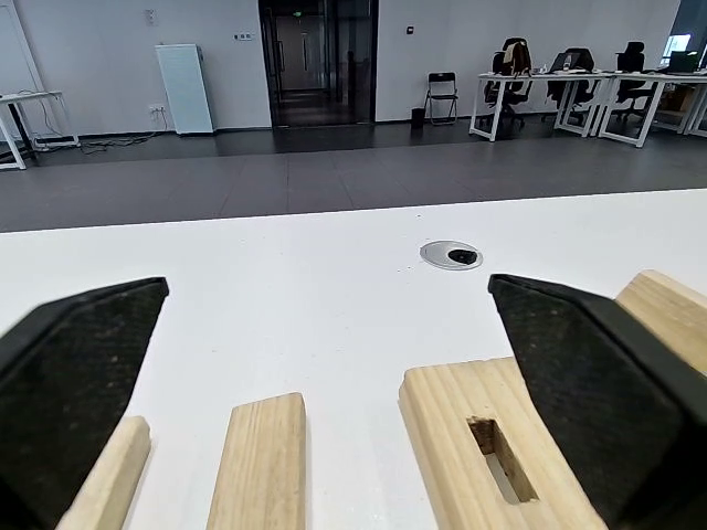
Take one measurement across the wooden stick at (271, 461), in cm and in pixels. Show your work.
True size ≈ 3.8 cm
Edge pixels: (221, 461), (305, 461)
Apparent size = 305 - 221 = 84 px
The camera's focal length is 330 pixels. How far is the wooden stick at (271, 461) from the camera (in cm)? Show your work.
Depth = focal length · true size / apparent size = 330 · 3.8 / 84 = 14.9 cm
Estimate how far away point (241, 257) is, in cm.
36.5
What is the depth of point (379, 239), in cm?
39.9
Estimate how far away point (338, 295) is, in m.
0.30
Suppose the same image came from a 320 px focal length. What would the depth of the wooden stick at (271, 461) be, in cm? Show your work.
Depth = focal length · true size / apparent size = 320 · 3.8 / 84 = 14.5 cm
